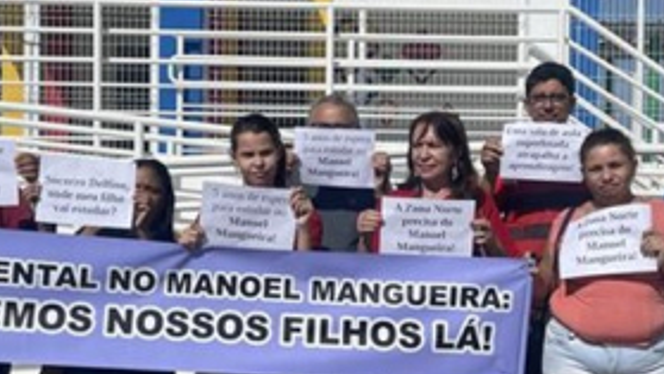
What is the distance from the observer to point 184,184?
7.72 m

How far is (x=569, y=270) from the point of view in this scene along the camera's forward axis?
4.17 meters

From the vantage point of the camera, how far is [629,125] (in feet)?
37.2

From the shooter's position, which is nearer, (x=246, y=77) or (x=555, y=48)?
(x=555, y=48)

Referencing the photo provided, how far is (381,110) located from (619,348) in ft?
21.0

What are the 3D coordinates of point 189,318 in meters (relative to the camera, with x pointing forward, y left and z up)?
(4.35, 0.55, -0.51)

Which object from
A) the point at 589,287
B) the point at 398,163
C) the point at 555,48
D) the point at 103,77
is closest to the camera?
the point at 589,287

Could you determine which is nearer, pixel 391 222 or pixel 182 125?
pixel 391 222

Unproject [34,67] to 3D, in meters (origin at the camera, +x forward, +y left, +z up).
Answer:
(12.17, 3.22, 1.29)

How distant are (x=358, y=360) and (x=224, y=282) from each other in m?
0.61

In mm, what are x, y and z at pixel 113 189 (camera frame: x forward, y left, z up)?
(4340, 844, -9)

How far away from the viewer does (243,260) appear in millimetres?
4431

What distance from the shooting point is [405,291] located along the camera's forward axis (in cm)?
448

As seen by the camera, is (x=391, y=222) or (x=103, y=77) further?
(x=103, y=77)

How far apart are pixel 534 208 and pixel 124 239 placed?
5.67 feet

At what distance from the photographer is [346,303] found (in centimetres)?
445

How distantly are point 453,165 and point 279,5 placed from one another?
5.83 m

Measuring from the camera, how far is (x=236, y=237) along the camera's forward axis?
4387 millimetres

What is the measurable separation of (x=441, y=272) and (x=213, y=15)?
875 centimetres

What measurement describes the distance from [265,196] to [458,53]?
10.4 metres

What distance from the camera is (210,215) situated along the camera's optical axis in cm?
434

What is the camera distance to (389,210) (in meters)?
4.42

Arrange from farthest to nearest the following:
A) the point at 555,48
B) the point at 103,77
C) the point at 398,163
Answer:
the point at 103,77
the point at 555,48
the point at 398,163
